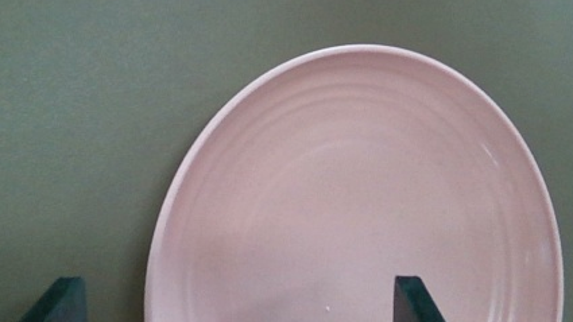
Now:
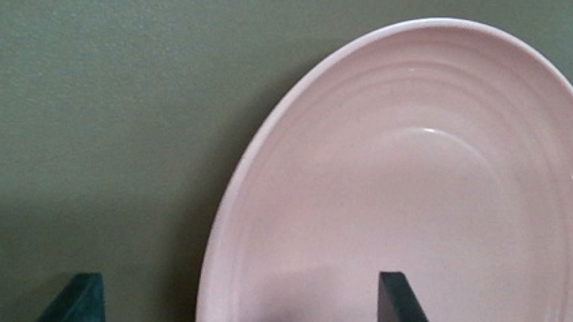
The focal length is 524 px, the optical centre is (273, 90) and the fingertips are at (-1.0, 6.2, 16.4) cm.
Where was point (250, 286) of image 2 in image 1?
[207, 317]
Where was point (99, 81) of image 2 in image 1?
[36, 177]
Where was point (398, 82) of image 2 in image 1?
[303, 109]
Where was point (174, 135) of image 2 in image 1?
[112, 205]
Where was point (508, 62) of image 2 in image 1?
[407, 70]
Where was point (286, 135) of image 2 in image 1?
[203, 182]
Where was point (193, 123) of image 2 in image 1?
[126, 190]
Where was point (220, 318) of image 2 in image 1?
out of view
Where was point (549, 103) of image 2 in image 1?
[452, 94]
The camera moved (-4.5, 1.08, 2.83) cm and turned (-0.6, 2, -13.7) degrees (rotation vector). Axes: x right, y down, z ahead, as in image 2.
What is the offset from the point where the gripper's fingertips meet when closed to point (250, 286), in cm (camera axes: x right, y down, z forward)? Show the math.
In image 1: (207, 317)
Lens distortion: small
Without the rotation = (207, 317) rotated by (0.6, -2, 13.7) degrees = (137, 288)
Parallax in x = 137 − 250 = -113 px
Pixels from centre = 137 − 273 = -136 px
Depth = (focal length × move right − pixels from centre × move ahead) / parallax = (524 × (-4.5) − (-136) × 2.83) / (-113) = (-2358 − (-384.88)) / (-113) = -1973.12 / (-113) = 17.5 cm
Right of the camera = (x − centre x) × depth / focal length = (250 − 273) × 17.5 / 524 = -0.8 cm
Down from the camera = (y − centre y) × depth / focal length = (286 − 90) × 17.5 / 524 = 6.5 cm
Offset = (right, down, depth) − fingertips = (-0.8, 6.5, 17.5) − (-1.0, 6.2, 16.4) = (0.2, 0.3, 1.1) cm
Is that point where the fingertips would close? maybe
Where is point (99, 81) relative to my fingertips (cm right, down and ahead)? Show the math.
In image 1: (36, 177)
Lens distortion: small
Without the rotation = (36, 177) rotated by (0.6, -2, 13.7) degrees = (0, 111)
Parallax in x = 0 − 99 = -99 px
Pixels from centre = 0 − 273 = -273 px
Depth = (focal length × move right − pixels from centre × move ahead) / parallax = (524 × (-4.5) − (-273) × 2.83) / (-99) = (-2358 − (-772.59)) / (-99) = -1585.41 / (-99) = 16.0 cm
Right of the camera = (x − centre x) × depth / focal length = (99 − 273) × 16.0 / 524 = -5.3 cm
Down from the camera = (y − centre y) × depth / focal length = (81 − 90) × 16.0 / 524 = -0.3 cm
Offset = (right, down, depth) − fingertips = (-5.3, -0.3, 16.0) − (-1.0, 6.2, 16.4) = (-4.3, -6.5, -0.4) cm
Is that point where the fingertips would close? no
